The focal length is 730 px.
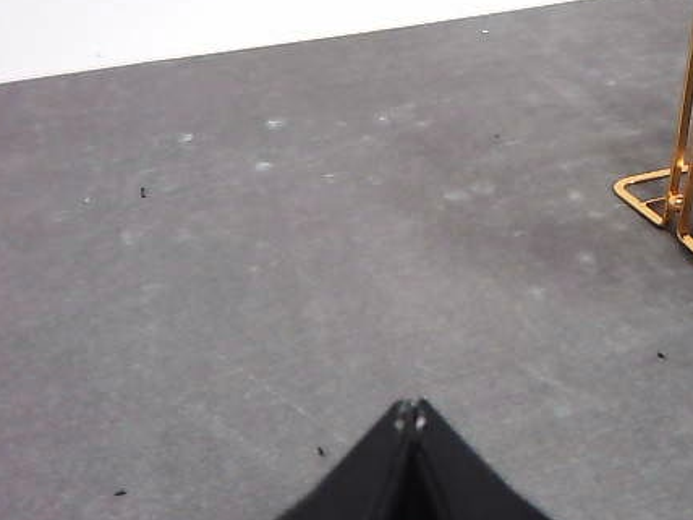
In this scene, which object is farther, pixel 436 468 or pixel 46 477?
pixel 46 477

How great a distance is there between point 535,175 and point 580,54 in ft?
0.737

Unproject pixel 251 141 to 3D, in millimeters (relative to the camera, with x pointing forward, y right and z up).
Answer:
(522, -65, 82)

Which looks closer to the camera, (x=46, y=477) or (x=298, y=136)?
(x=46, y=477)

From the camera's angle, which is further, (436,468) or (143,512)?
(143,512)

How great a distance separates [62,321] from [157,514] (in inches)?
5.35

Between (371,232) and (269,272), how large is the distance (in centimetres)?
6.2

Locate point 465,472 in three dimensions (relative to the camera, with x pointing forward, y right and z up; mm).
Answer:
(99, 16, -29)

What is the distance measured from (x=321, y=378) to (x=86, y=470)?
0.094 metres

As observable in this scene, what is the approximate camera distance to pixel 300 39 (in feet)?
2.333

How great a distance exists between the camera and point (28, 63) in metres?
0.672

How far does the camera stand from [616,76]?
0.560m

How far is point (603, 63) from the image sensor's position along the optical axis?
0.586m

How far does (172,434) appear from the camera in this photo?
0.293m

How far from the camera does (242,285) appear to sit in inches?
14.70

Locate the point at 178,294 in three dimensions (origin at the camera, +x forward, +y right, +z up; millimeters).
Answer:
(373, -83, -17)

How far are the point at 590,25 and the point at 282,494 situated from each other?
564mm

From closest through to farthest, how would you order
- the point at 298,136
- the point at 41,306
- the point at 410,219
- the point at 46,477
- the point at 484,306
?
the point at 46,477
the point at 484,306
the point at 41,306
the point at 410,219
the point at 298,136

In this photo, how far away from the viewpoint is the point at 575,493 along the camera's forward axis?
24.5cm

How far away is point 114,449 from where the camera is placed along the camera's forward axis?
0.290 m

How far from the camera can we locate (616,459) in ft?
0.836

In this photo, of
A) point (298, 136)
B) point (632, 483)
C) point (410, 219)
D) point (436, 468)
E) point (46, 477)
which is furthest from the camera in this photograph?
point (298, 136)

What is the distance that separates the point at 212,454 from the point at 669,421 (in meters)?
0.172
